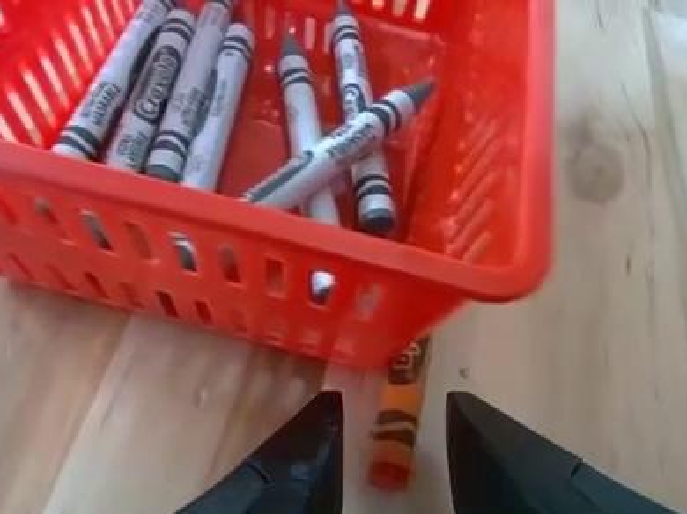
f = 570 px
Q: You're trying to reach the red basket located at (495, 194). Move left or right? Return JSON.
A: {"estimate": "right"}
